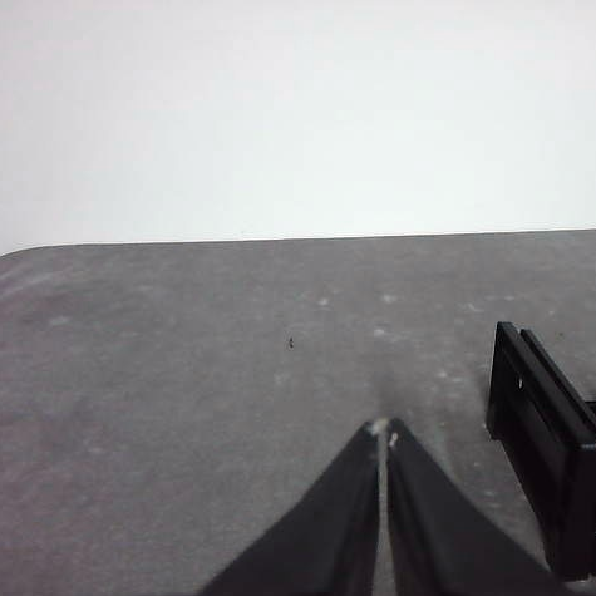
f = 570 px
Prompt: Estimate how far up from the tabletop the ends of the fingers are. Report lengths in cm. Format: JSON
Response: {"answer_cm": 15.5}

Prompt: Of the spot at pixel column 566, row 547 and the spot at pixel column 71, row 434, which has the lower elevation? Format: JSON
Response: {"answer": "spot at pixel column 71, row 434"}

